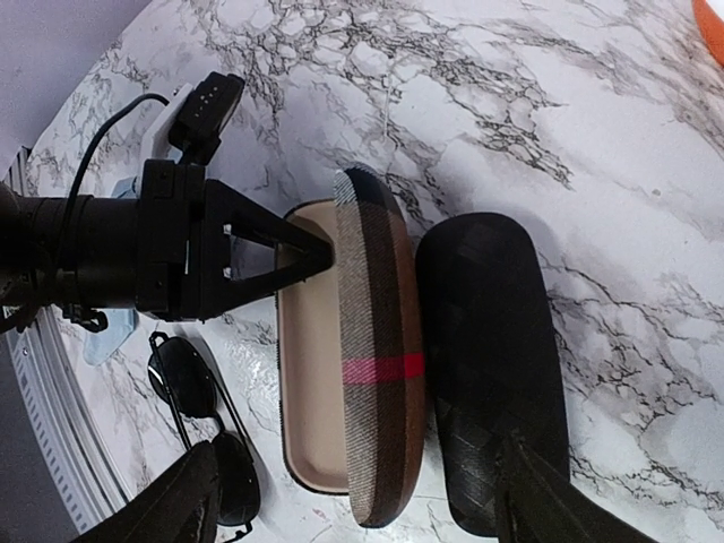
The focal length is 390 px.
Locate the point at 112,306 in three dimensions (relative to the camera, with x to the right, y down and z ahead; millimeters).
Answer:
(-116, 18, 164)

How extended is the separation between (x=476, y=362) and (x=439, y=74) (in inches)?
7.37

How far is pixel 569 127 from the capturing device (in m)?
0.201

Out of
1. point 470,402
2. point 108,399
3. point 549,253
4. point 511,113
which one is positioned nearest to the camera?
point 470,402

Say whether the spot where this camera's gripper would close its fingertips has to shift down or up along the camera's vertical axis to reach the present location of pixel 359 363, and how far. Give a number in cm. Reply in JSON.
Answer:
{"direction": "up", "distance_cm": 1.9}

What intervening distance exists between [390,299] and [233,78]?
0.520 feet

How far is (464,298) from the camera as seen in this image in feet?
0.545

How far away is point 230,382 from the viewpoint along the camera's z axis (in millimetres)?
238

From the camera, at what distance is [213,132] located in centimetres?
19.8

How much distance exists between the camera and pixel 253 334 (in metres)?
0.239

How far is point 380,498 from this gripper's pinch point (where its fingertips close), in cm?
4.5

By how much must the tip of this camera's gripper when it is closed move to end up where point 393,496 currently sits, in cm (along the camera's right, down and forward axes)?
(1.4, 3.2, 3.4)

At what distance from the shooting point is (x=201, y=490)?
3.15 inches

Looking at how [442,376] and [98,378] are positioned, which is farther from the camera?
[98,378]

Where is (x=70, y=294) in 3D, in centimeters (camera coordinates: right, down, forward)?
(-13.2, 1.2, 15.0)

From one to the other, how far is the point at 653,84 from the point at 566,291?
16.0 cm

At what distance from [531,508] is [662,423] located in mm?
153

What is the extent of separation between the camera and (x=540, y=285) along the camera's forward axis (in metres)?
0.169

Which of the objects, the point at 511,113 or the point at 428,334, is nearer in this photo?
the point at 428,334

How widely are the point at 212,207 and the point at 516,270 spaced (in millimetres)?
143

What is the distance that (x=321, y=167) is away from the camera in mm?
248

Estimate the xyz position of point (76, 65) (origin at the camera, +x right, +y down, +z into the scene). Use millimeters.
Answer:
(-394, -291, 407)

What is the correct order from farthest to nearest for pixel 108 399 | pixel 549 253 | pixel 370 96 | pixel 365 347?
pixel 108 399 > pixel 370 96 > pixel 549 253 > pixel 365 347

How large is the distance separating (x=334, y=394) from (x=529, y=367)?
0.320 feet

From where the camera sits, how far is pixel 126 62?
1.230 feet

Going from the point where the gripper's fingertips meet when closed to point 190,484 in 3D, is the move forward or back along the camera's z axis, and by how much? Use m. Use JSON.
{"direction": "back", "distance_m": 0.019}
